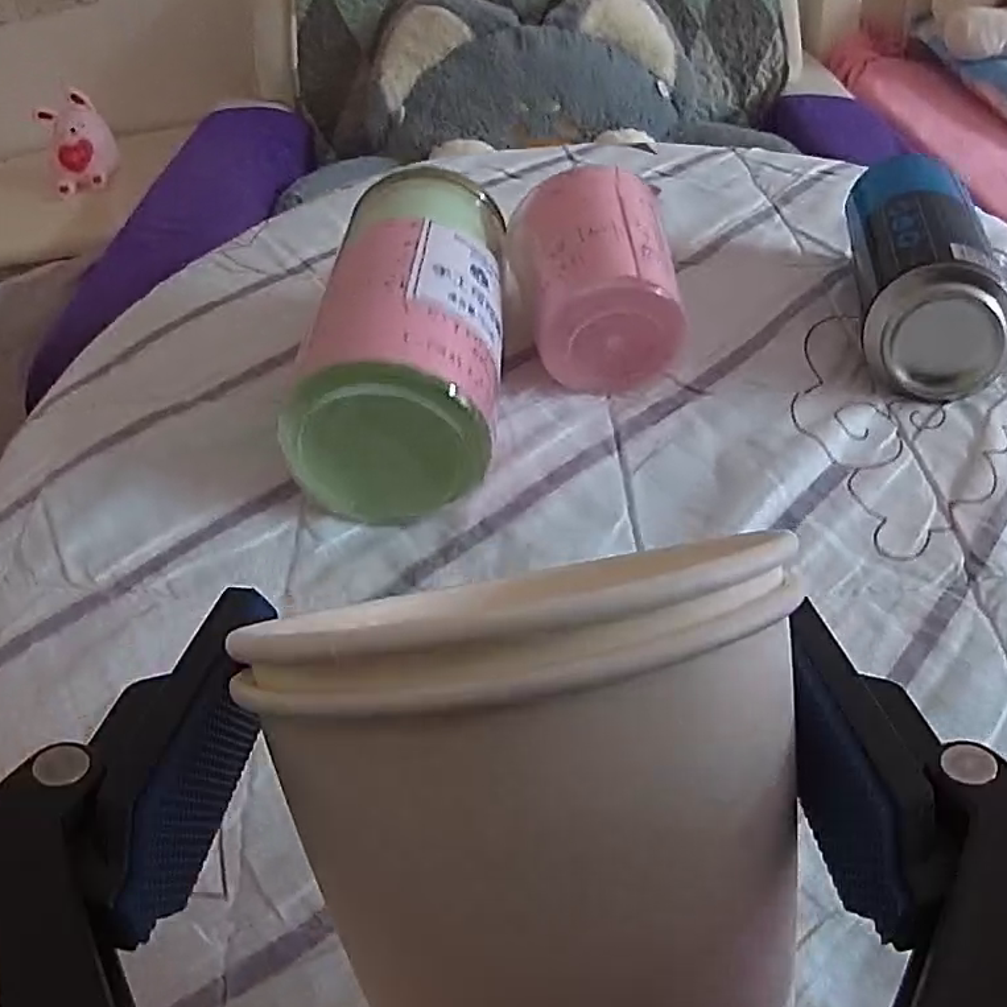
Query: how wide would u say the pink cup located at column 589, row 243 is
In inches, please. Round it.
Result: approximately 2 inches
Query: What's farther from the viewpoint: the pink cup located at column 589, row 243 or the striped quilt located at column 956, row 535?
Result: the pink cup
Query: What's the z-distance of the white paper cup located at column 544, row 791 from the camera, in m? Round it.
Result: approximately 0.07 meters
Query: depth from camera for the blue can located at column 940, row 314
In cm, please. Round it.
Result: approximately 27 centimeters
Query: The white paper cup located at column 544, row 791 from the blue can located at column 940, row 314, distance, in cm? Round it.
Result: approximately 26 centimeters
